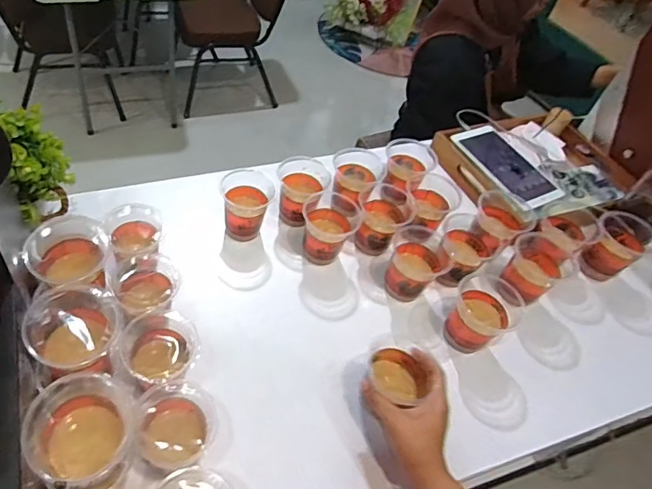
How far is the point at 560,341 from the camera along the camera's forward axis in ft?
2.765

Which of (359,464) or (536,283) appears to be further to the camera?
(536,283)

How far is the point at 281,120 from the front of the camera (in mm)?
2364

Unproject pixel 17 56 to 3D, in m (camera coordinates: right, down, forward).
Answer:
(-1.602, -0.971, 2.249)

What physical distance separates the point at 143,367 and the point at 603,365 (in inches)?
26.61

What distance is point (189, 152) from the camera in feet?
7.537

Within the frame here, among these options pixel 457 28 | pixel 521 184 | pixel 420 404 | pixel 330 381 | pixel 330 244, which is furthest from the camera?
pixel 457 28

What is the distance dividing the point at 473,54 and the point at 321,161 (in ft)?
2.265

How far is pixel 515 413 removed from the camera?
74.1 centimetres

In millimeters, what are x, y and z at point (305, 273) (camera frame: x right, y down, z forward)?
(-40, 45, 813)

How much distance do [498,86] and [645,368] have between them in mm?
888

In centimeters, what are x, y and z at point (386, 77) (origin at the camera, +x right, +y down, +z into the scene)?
(29.6, -87.0, 255.6)

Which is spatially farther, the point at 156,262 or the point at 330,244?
the point at 330,244

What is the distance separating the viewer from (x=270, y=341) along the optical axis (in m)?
0.720

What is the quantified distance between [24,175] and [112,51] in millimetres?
1992

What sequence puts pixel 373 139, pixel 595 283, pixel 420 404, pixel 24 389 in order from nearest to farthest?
pixel 24 389, pixel 420 404, pixel 595 283, pixel 373 139

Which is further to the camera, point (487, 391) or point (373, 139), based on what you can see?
point (373, 139)

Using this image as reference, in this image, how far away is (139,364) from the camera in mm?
592

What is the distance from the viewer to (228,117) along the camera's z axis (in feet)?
7.428

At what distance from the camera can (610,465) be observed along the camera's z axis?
64.30 inches

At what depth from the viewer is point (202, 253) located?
785mm

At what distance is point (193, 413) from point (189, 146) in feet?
6.247

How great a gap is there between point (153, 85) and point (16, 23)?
748 millimetres
